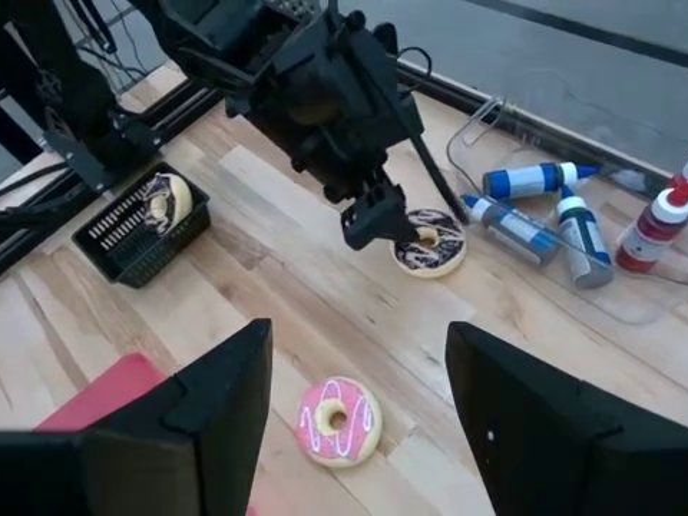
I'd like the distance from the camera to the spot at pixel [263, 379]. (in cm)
9.2 cm

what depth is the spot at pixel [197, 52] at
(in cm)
34.5 cm

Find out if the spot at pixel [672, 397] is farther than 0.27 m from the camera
yes

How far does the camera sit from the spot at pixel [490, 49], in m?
2.099 m

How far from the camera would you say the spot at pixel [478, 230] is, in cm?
54.8 cm

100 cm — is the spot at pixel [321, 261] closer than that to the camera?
yes

